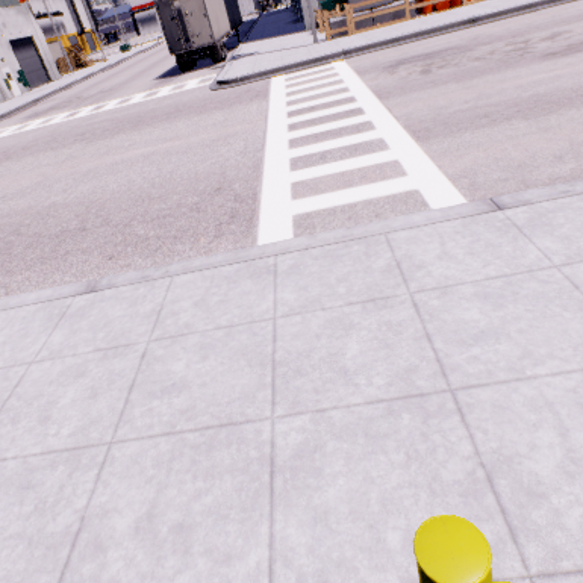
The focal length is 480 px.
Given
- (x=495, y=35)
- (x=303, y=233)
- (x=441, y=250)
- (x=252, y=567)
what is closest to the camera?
(x=252, y=567)

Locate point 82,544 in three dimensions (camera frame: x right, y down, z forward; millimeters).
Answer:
(-1340, 1598, 3147)

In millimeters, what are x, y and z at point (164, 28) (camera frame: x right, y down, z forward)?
(-7048, -14594, 25399)

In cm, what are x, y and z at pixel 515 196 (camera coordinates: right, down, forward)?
(258, -113, 569)

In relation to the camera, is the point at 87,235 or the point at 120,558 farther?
the point at 87,235

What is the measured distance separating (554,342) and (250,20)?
7298 centimetres

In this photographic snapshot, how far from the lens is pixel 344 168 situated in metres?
8.46

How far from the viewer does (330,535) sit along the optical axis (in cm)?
288

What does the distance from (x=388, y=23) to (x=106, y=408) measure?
76.0 feet

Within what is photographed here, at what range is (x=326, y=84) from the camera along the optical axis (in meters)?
15.2

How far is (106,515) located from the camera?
3.29m

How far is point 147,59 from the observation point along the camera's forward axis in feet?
148

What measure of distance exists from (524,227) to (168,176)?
7651mm

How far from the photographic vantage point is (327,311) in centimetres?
465

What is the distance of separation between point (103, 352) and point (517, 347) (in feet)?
12.4

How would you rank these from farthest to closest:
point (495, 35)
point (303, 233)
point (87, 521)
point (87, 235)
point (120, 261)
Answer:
point (495, 35), point (87, 235), point (120, 261), point (303, 233), point (87, 521)

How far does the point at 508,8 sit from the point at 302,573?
2119 cm

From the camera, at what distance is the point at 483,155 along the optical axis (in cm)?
762

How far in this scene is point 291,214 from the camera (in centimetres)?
734

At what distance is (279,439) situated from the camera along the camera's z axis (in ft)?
11.5

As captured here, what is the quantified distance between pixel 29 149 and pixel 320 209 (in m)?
15.2

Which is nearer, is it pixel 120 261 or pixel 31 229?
pixel 120 261

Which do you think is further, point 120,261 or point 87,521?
point 120,261
